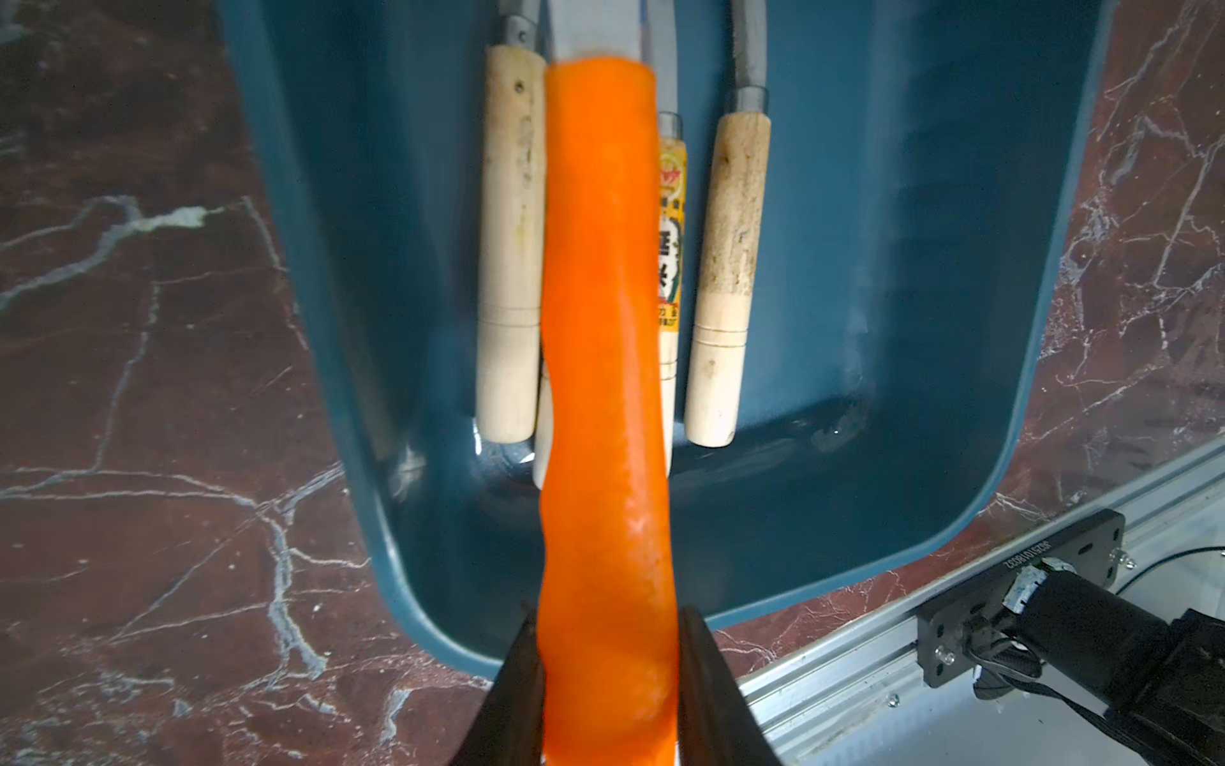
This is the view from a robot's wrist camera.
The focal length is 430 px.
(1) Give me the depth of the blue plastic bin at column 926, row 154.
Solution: about 7.7 in
